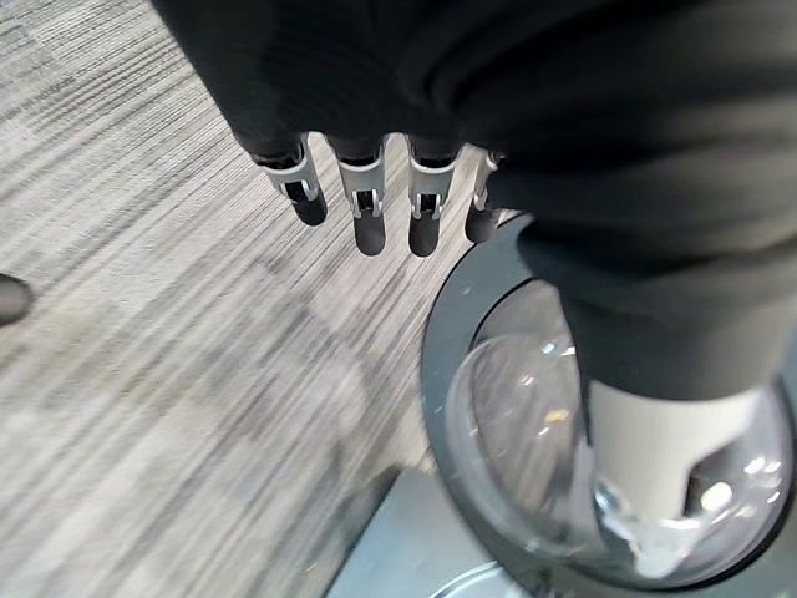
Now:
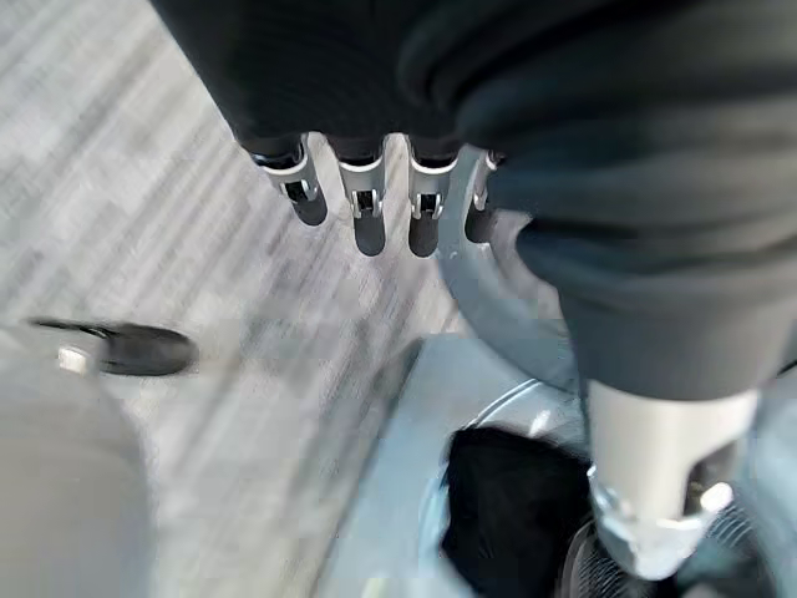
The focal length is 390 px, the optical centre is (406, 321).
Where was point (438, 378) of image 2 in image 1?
[407, 521]
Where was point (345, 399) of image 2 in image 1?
[304, 528]
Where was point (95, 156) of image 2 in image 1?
[113, 260]
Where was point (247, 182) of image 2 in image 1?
[257, 297]
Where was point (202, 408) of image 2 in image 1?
[149, 529]
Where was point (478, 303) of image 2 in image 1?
[461, 466]
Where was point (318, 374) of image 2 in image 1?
[281, 498]
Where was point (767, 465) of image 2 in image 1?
out of view
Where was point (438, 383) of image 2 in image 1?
[406, 527]
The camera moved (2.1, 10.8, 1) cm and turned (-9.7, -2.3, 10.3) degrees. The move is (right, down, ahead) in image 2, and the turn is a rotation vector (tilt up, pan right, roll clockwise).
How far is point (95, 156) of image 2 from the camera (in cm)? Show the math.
Same point in image 1: (113, 260)
Lens distortion: small
With the camera's turn undone = (113, 260) rotated by (9.7, 2.3, -10.3) degrees = (117, 246)
Parallax in y = 246 - 156 = 90 px
Pixels from centre = 246 - 321 = -75 px
Depth = (focal length × move down - pixels from centre × move ahead) / parallax = (390 × 10.8 - (-75) × 1) / 90 = (4212 - (-75)) / 90 = 4287 / 90 = 47.6 cm
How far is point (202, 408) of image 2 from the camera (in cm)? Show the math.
Same point in image 1: (149, 529)
Lens distortion: small
With the camera's turn undone = (149, 529) rotated by (9.7, 2.3, -10.3) degrees = (221, 483)
Parallax in y = 483 - 408 = 75 px
Pixels from centre = 483 - 321 = 162 px
Depth = (focal length × move down - pixels from centre × move ahead) / parallax = (390 × 10.8 - 162 × 1) / 75 = (4212 - 162) / 75 = 4050 / 75 = 54.0 cm
